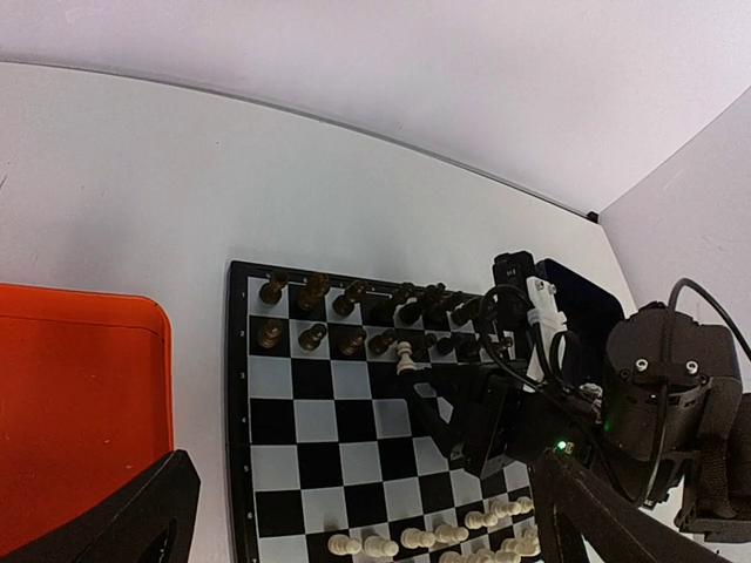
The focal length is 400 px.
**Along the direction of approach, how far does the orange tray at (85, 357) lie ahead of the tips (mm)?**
119

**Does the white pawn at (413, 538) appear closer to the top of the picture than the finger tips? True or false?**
False

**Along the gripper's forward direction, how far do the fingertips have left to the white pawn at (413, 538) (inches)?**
3.1

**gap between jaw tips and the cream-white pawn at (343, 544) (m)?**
0.182

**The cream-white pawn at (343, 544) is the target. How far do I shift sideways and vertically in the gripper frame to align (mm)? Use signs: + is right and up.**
[-14, -169]

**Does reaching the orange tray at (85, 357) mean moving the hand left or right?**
left

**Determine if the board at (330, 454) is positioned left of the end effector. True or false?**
True

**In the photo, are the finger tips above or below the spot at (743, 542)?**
Above

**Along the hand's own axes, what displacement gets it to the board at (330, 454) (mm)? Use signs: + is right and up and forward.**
[-24, -139, +122]

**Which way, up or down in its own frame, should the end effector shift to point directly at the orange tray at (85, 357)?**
down

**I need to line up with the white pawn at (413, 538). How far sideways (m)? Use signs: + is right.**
+0.036

